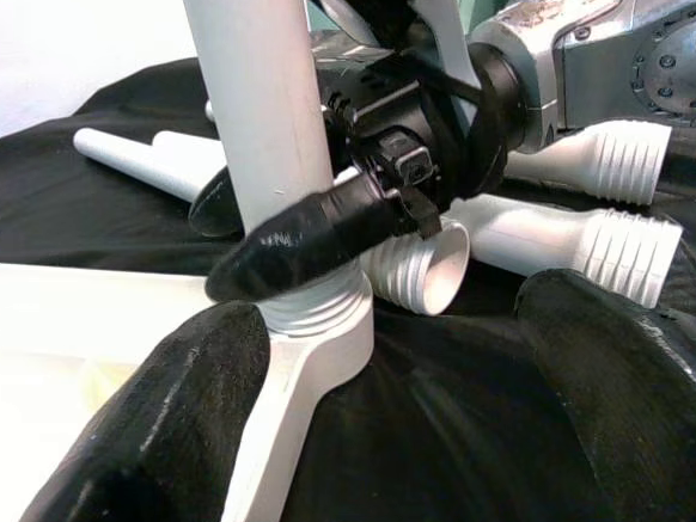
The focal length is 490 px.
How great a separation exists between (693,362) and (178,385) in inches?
2.69

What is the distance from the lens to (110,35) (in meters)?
0.637

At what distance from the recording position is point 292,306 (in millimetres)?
193

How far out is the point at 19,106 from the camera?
1.888 feet

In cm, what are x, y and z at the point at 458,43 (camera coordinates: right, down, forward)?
(3.7, -7.3, 15.9)

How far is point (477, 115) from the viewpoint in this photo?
0.173m

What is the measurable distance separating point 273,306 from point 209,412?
12.1 cm

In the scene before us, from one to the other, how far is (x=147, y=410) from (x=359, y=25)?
0.497ft

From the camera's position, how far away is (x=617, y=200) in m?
0.302

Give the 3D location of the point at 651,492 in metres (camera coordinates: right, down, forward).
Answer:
(0.042, 0.032, 0.067)

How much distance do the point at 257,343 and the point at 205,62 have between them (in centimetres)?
10.1

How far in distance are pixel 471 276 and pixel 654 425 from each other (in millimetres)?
200

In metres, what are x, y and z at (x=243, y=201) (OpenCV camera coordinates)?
(-0.038, -0.022, 0.176)

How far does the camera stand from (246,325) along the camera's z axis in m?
0.096

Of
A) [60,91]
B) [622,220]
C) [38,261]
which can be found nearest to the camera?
[622,220]

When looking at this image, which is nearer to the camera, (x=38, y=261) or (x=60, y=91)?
(x=38, y=261)

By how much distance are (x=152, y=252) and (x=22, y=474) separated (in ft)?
0.466

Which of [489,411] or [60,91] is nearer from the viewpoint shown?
[489,411]

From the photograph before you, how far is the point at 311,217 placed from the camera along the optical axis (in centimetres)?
16.7

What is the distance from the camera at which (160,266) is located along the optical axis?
11.72 inches

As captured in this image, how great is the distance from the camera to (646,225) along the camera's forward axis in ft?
0.714

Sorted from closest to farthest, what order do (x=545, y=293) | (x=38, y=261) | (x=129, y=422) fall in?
(x=129, y=422) < (x=545, y=293) < (x=38, y=261)

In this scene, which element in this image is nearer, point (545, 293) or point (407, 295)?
point (545, 293)
